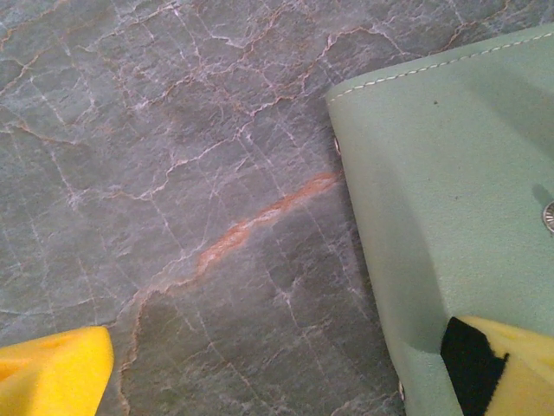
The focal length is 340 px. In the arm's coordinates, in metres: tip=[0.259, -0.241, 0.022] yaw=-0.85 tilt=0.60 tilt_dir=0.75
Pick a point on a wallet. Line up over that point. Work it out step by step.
Wallet: at (445, 133)
Going straight down, the gripper lands at: (278, 325)
Error right in the image ≈ 0.048 m
Error up in the image ≈ 0.053 m
Image right, in the arm's axes = (cos(yaw), sin(yaw)) = (cos(-0.85), sin(-0.85)) = (0.660, -0.751)
Image up, in the arm's axes = (-sin(yaw), cos(yaw)) = (0.751, 0.660)
Move = error right · image right + error up · image up = 0.048 · (0.660, -0.751) + 0.053 · (0.751, 0.660) = (0.071, -0.001) m
Target = tip + move = (0.259, -0.241) + (0.071, -0.001) = (0.330, -0.242) m
Distance to move = √(0.071² + (-0.001)²) = 0.071 m
Already lined up (within 0.02 m)? 0.071 ≥ 0.02, so no
